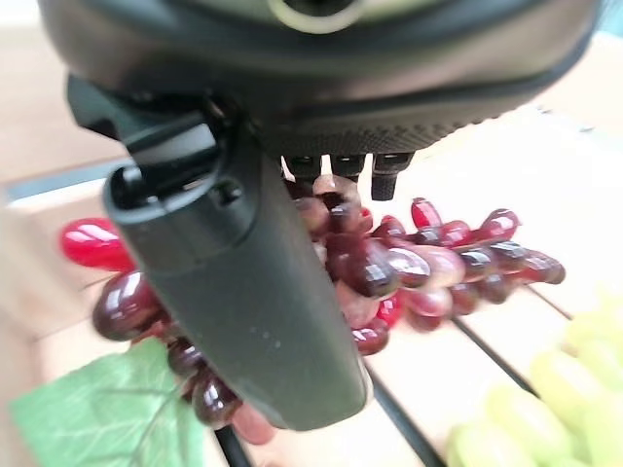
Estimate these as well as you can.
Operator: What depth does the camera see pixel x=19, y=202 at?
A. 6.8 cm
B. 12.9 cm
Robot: B
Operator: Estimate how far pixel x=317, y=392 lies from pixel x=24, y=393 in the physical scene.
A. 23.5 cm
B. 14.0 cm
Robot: B
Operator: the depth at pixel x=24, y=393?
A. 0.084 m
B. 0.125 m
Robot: B
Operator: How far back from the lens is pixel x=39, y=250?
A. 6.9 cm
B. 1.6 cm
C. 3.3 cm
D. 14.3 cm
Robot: D
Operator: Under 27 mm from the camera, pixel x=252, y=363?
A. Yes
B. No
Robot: B
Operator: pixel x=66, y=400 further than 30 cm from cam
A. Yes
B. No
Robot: B
